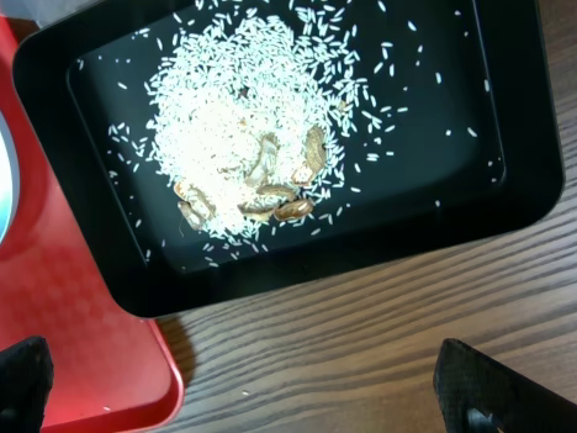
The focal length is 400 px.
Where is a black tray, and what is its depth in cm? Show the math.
Position in the image: (519, 185)
Endpoints: (55, 173), (545, 59)
Size in the image = sqrt((545 - 55)^2 + (173 - 59)^2) = 503 px
Real size ≈ 27.3 cm
Distance = focal length * real size / size in the image = 400 * 27.3 / 503 = 21.7 cm
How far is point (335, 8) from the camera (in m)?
0.228
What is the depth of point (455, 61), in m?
0.226
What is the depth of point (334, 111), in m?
0.244
